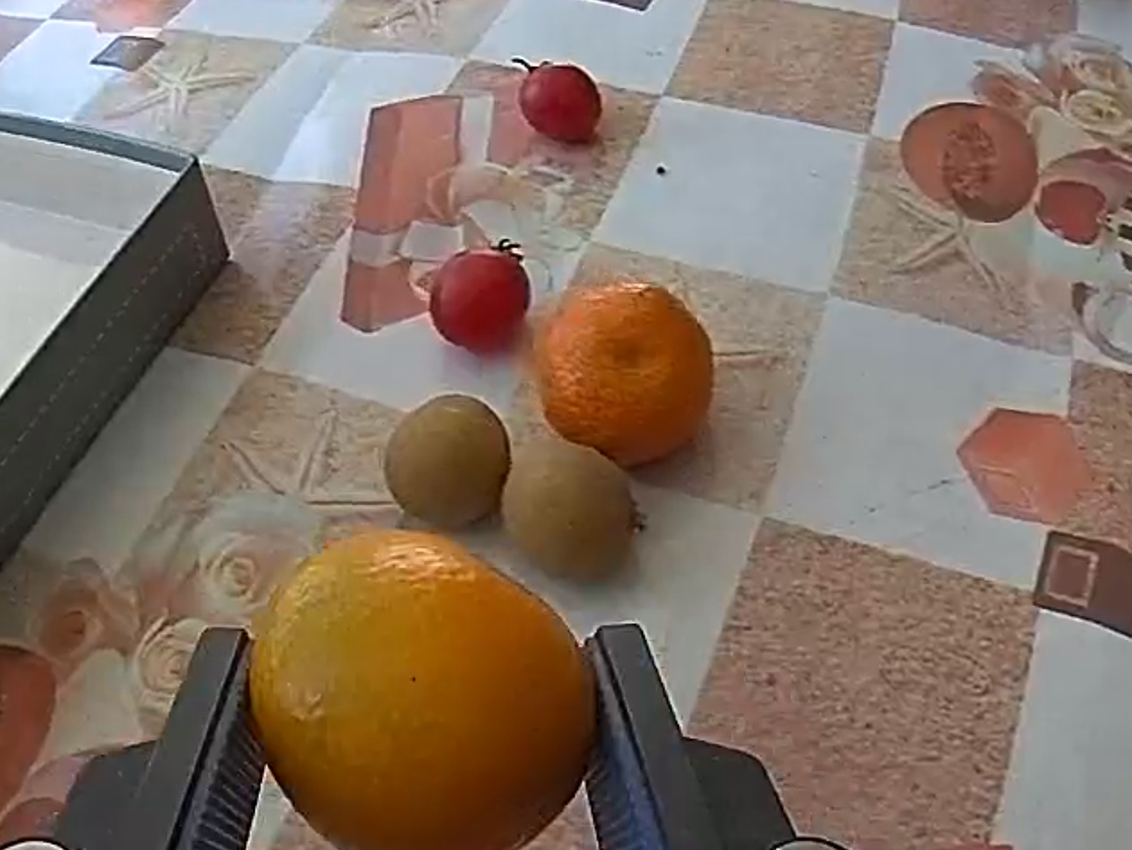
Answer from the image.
Looking at the orange near (x=424, y=705), how wide is it? No need to be exact. Tell me briefly.
Answer: Around 0.04 m, I'd say.
What distance is the orange near (x=424, y=705) from the camera at? No need to be exact. Answer in a sentence.
Answer: It's about 0.10 m away.
